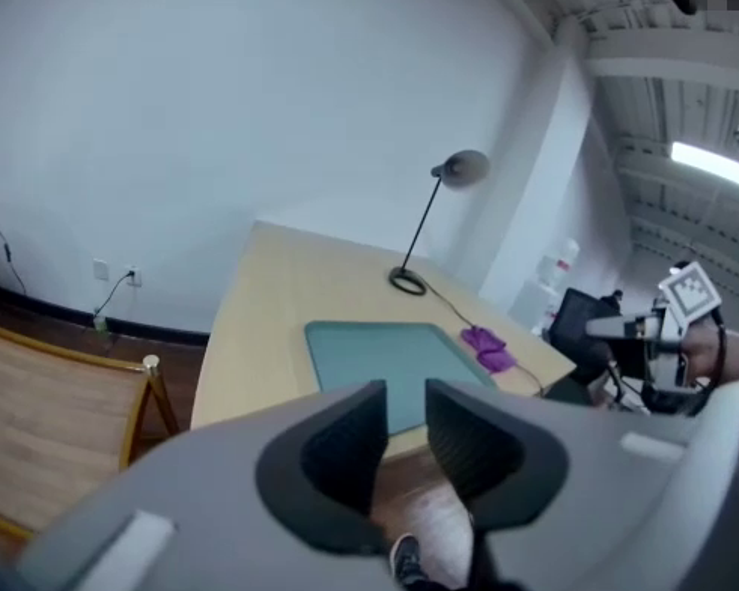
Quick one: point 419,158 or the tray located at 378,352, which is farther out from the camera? point 419,158
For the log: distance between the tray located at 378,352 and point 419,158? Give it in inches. 41.2 inches
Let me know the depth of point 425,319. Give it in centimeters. 64.0 centimeters
